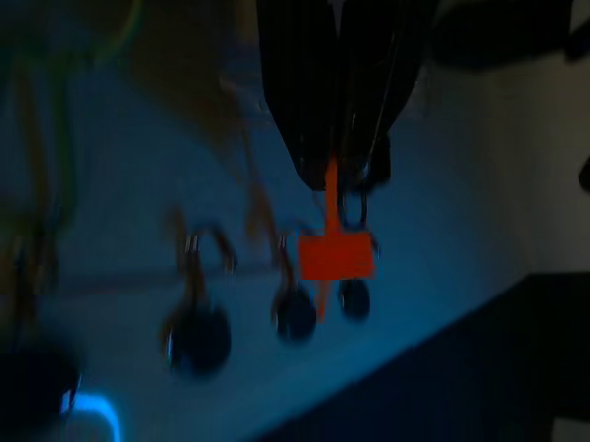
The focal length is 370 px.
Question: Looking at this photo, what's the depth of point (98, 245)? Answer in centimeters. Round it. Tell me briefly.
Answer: Relative to the camera, point (98, 245) sits at a depth of 10 centimeters.

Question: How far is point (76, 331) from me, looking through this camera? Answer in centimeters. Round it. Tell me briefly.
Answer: The distance from the camera to point (76, 331) is 9 centimeters.

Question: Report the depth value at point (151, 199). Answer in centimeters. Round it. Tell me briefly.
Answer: In camera coordinates, point (151, 199) has a depth of 11 centimeters.

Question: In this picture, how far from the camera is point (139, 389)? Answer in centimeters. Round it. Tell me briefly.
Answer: Along the camera's viewing axis, point (139, 389) is 10 centimeters out.

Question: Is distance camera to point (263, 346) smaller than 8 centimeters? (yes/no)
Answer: no

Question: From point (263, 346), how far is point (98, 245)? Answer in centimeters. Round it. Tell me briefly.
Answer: As the crow flies, point (263, 346) to point (98, 245) is 7 centimeters.

